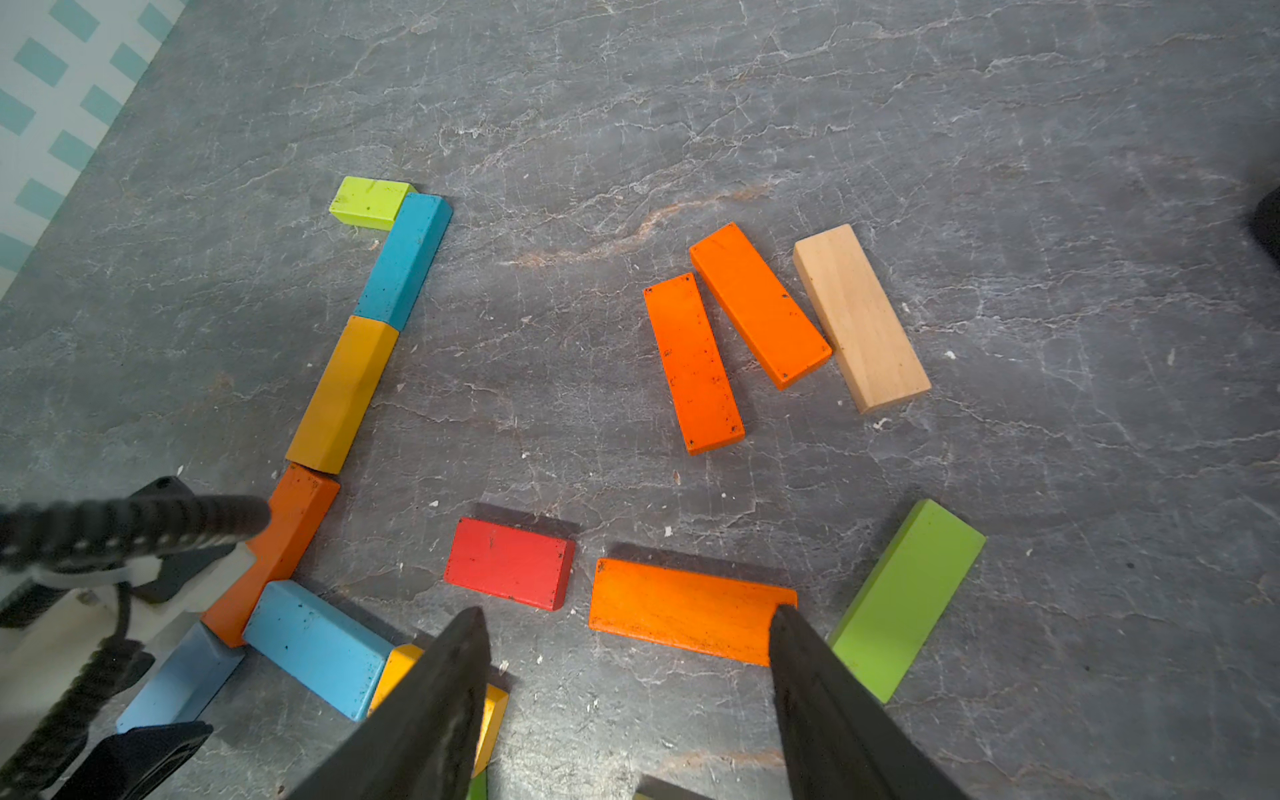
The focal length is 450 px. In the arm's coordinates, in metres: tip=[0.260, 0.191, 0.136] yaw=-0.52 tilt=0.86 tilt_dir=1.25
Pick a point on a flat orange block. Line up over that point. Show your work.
Flat orange block: pixel (687, 619)
Going straight down, the gripper lands at: (687, 610)
Offset right in the picture ≈ 0.001 m
Offset up in the picture ≈ -0.003 m
Picture right, in the arm's axes = (cos(yaw), sin(yaw)) = (cos(-0.52), sin(-0.52)) = (0.868, -0.497)
Picture up, in the arm's axes = (-sin(yaw), cos(yaw)) = (0.497, 0.868)
Move = offset right · picture right + offset up · picture up = 0.001 · (0.868, -0.497) + (-0.003) · (0.497, 0.868) = (-0.001, -0.003) m
New position = tip + move = (0.260, 0.191) + (-0.001, -0.003) = (0.259, 0.188) m
Length of the move = √((-0.001)² + (-0.003)²) = 0.003 m
Lined up before moving (within 0.02 m)? 0.003 < 0.02, so yes
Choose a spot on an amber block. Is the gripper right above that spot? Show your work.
Amber block: pixel (342, 395)
Going straight down, the gripper lands at: (687, 610)
Offset right in the picture ≈ -0.207 m
Offset up in the picture ≈ 0.107 m
Picture right, in the arm's axes = (cos(yaw), sin(yaw)) = (cos(-0.52), sin(-0.52)) = (0.868, -0.497)
Picture up, in the arm's axes = (-sin(yaw), cos(yaw)) = (0.497, 0.868)
Move = offset right · picture right + offset up · picture up = -0.207 · (0.868, -0.497) + 0.107 · (0.497, 0.868) = (-0.126, 0.196) m
New position = tip + move = (0.260, 0.191) + (-0.126, 0.196) = (0.134, 0.387) m
Length of the move = √((-0.126)² + 0.196²) = 0.233 m
Lined up (within 0.02 m)? 0.233 ≥ 0.02, so no
